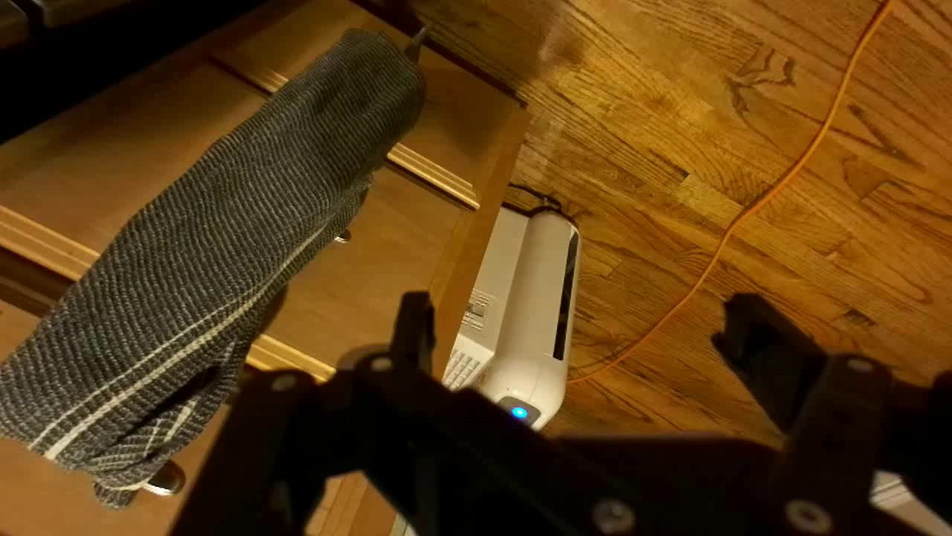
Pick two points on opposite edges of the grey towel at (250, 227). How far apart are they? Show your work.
Physical size ≈ 39.8 cm
Endpoints: (48, 458), (403, 55)
Size in the image = √((403 - 48)² + (458 - 55)²) = 537 px
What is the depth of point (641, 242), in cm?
115.7
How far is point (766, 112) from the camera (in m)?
0.941
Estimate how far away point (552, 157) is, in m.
1.073
